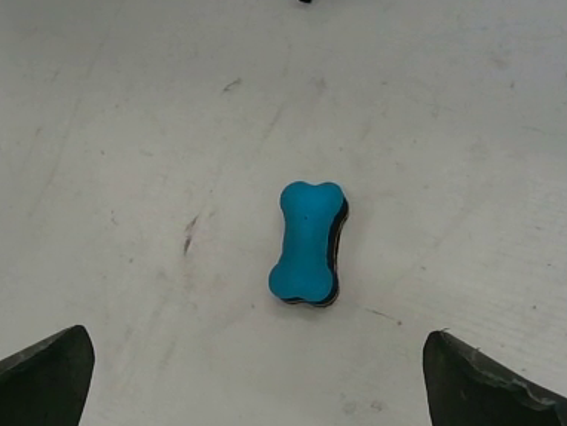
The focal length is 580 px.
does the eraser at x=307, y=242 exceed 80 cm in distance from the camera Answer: no
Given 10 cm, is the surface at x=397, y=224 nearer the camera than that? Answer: no
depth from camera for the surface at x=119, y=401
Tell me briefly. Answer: The surface at x=119, y=401 appears at a camera distance of 36.3 cm.
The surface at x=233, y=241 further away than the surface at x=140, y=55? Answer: no
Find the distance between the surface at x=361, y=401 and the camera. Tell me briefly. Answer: The surface at x=361, y=401 lies at roughly 31.9 cm from the camera.
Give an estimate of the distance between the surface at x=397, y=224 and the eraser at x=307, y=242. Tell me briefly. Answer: From the surface at x=397, y=224 to the eraser at x=307, y=242 it is 5.5 cm.
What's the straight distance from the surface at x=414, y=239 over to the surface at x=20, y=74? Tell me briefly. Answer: The Euclidean distance from the surface at x=414, y=239 to the surface at x=20, y=74 measures 35.0 cm.
